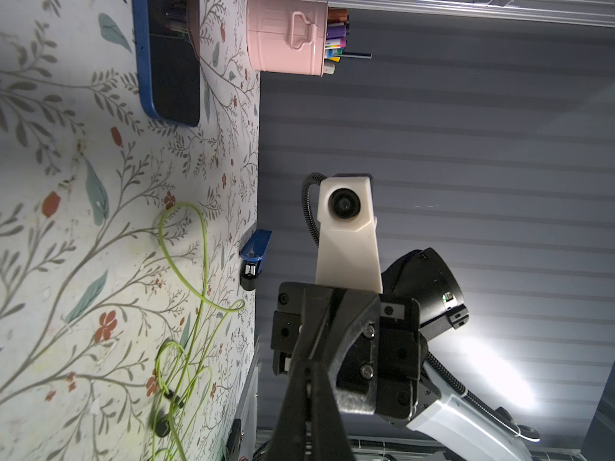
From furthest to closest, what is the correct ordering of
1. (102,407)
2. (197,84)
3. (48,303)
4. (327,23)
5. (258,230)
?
(258,230) → (327,23) → (197,84) → (102,407) → (48,303)

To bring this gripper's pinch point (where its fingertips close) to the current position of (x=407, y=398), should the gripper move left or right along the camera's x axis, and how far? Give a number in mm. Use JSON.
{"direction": "right", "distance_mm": 57}

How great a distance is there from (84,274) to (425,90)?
0.635 meters

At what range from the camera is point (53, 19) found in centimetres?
10.2

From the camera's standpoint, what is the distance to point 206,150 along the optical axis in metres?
0.261

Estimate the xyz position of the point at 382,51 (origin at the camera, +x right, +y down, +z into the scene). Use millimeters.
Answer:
(155, -348, 538)

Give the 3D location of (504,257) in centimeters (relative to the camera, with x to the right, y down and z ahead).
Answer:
(46.9, 5.9, 61.9)

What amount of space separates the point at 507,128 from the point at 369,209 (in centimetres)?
61.0

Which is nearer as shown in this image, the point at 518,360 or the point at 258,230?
the point at 258,230

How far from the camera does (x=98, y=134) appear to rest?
0.127m

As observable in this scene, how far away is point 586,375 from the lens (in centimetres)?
68.2

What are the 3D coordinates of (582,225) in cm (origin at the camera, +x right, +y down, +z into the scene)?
(64.5, -1.2, 60.9)

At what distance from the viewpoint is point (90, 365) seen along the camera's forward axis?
0.131m

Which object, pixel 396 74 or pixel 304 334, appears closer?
pixel 304 334

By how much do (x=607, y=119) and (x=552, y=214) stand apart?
21.6cm

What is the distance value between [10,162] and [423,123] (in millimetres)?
625

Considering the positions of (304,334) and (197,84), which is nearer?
(304,334)

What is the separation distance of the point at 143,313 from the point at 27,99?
126 mm

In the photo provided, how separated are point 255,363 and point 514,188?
716 mm

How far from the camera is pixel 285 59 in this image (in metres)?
0.395

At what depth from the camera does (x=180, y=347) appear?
0.228 metres

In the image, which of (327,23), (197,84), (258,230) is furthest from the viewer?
(258,230)

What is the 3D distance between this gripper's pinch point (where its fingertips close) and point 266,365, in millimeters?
660

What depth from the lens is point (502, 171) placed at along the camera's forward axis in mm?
585

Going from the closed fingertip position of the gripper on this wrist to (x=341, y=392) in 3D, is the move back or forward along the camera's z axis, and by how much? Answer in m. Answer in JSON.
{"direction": "forward", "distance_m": 0.040}

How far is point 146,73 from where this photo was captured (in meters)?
0.153

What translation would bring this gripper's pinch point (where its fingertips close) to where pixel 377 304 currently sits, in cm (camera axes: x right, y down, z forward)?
(4.2, -1.0, 5.8)
